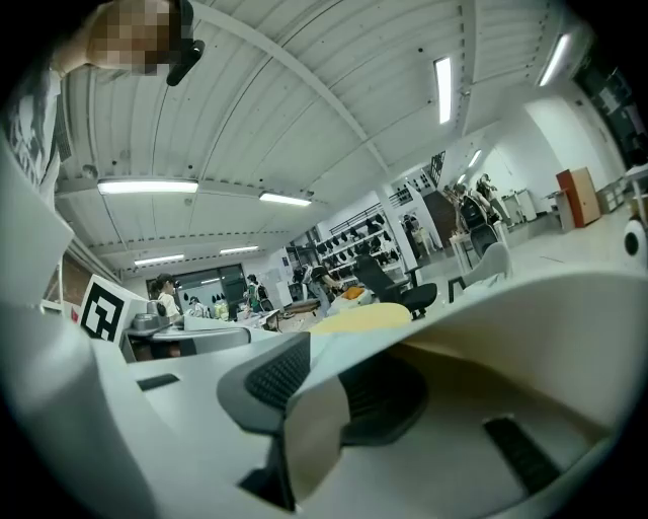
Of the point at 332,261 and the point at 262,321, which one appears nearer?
the point at 262,321

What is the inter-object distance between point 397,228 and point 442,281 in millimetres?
1569

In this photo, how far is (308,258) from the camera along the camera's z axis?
17.728 feet

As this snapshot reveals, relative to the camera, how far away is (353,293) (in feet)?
11.358

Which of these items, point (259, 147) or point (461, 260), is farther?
point (461, 260)

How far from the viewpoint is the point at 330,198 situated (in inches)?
162.37

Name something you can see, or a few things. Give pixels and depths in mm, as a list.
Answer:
- table [360,316]: 808 mm

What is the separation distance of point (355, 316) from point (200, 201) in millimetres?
3012

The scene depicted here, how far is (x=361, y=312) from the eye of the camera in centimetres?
86.2

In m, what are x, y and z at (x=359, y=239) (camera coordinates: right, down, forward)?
(0.875, -0.404, 3.585)

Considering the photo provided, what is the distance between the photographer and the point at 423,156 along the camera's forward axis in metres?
2.769

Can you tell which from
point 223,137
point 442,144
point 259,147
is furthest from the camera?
point 442,144

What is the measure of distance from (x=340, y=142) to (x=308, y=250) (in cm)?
376.5

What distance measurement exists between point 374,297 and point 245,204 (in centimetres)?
358.1

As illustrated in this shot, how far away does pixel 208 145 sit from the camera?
1345mm

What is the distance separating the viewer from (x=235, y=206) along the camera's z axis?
280.8cm

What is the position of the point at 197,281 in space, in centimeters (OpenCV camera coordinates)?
(-402.2, 79.4, 405.6)

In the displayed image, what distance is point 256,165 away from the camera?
6.751ft
